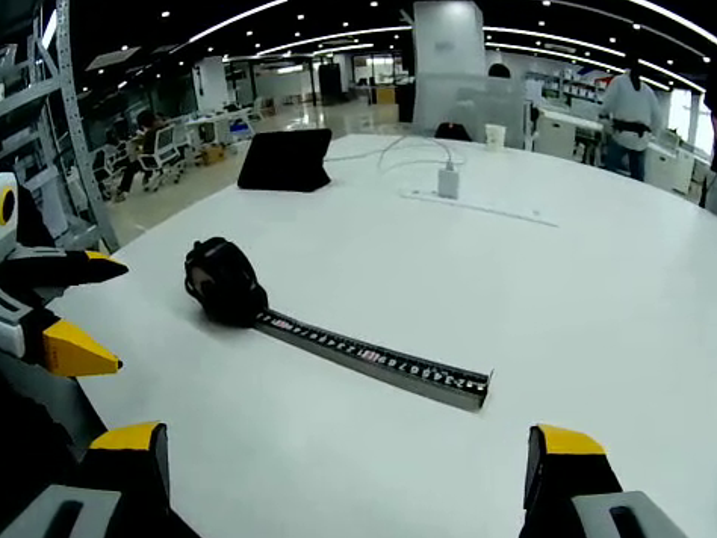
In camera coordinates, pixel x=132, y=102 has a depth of 402.7 centimeters.
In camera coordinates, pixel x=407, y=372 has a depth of 24.6 centimeters.
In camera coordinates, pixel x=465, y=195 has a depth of 57.5 centimeters.
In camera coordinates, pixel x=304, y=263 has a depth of 40.9 centimeters.
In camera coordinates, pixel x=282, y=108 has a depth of 465.7 centimeters.
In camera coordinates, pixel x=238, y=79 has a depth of 452.4 centimeters.
